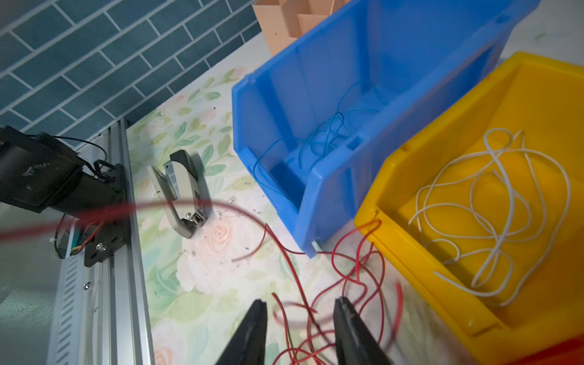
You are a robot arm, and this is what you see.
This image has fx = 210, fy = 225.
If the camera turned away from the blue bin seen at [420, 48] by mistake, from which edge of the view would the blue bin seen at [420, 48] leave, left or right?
right
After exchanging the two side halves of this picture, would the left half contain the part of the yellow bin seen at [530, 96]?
yes
